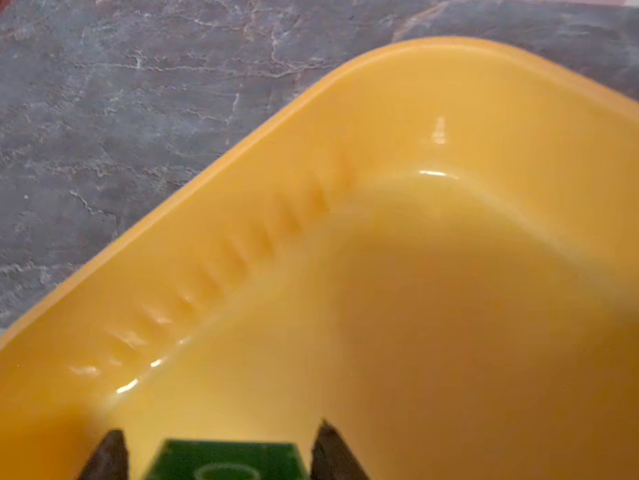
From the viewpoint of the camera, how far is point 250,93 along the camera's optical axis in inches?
11.07

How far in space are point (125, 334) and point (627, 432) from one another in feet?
0.58

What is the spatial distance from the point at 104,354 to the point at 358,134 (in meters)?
0.14

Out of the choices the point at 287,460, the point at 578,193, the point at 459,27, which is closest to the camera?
the point at 287,460

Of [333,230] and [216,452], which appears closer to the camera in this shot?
[216,452]

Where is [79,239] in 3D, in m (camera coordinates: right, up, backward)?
(-0.144, -0.001, -0.255)

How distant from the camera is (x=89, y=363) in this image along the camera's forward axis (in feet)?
0.61

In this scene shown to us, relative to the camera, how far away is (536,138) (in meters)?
0.18

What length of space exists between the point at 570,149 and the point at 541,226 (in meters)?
0.04

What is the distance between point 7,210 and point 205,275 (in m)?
0.18

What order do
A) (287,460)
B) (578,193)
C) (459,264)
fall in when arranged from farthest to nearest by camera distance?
1. (459,264)
2. (578,193)
3. (287,460)

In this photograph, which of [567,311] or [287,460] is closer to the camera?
[287,460]

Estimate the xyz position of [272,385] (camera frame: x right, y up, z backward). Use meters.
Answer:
(-0.021, -0.056, -0.197)

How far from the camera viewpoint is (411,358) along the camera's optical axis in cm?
19.4

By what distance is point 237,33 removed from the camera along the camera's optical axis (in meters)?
0.31

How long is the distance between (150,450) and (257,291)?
0.08 meters

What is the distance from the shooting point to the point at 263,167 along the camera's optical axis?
0.601 ft

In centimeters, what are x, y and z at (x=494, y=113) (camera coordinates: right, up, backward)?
(6.1, 4.4, -18.5)

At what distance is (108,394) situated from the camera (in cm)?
20.1

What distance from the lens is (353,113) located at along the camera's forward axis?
194mm

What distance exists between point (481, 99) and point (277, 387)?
0.13m

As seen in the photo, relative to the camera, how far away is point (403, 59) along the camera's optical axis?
0.18 metres

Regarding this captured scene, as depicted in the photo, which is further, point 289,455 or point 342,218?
point 342,218
